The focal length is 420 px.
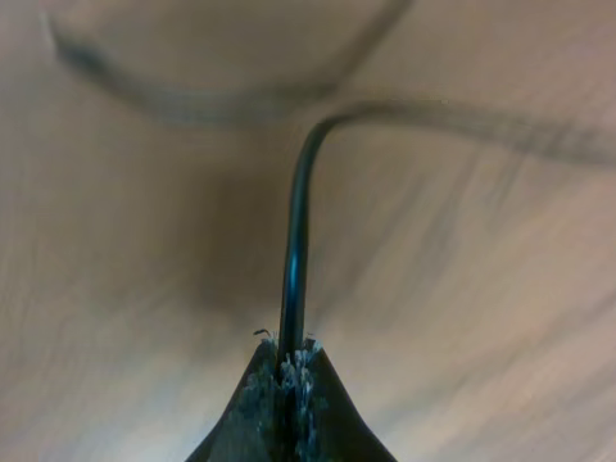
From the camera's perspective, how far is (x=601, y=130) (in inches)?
8.15

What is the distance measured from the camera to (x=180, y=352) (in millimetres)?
163

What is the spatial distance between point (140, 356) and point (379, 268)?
10.4 cm

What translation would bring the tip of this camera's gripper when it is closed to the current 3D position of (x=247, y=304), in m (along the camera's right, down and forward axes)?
(-0.019, -0.004, 0.075)

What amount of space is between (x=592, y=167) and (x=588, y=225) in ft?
0.093

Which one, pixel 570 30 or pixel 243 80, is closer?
pixel 243 80

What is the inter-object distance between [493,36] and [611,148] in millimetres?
77

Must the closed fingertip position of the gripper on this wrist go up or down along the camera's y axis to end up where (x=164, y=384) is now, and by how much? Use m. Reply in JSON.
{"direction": "down", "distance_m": 0.026}

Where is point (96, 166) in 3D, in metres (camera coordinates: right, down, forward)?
(-0.090, -0.028, 0.172)

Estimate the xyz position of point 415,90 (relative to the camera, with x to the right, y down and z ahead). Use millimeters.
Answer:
(50, -66, 198)

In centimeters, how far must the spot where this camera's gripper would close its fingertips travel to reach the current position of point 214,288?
8.2

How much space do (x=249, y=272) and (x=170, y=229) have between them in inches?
1.50

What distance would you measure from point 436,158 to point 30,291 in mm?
182

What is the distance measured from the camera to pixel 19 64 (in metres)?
0.175

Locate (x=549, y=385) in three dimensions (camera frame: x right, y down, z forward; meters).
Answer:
(0.101, 0.065, 0.180)

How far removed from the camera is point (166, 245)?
0.557ft

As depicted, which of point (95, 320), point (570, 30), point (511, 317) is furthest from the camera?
point (570, 30)

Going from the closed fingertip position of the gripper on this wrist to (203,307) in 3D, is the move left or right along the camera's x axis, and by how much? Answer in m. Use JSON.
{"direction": "left", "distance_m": 0.036}

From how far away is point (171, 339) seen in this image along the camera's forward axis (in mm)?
163

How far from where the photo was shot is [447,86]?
201 mm

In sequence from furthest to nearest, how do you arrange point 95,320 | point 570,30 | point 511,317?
point 570,30
point 511,317
point 95,320

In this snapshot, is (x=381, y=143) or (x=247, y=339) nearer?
(x=247, y=339)

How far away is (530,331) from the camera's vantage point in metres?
0.183

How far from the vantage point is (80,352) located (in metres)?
0.158

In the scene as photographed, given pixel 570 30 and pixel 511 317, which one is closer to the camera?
pixel 511 317

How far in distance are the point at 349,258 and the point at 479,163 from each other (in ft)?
0.249

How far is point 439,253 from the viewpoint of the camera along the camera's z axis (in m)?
0.184
